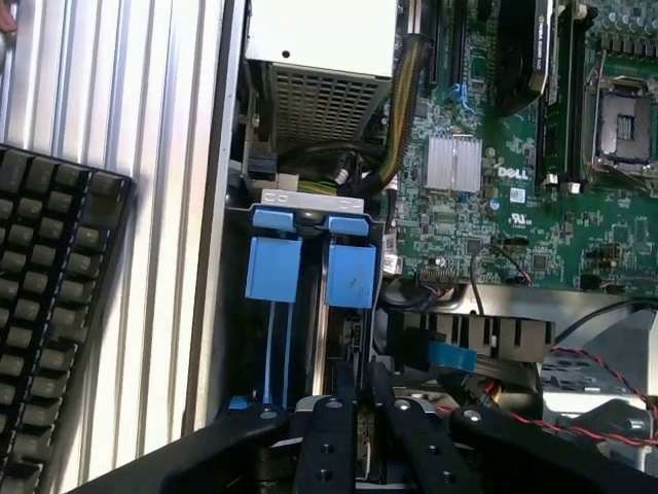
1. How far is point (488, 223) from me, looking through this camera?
33.0 centimeters.
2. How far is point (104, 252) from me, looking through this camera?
29.7 centimeters.
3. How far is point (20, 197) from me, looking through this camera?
28.2 centimeters.
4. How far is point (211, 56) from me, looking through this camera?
33.5 centimeters.
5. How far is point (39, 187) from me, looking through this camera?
28.1 centimeters.
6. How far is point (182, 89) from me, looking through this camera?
33.2 centimeters.
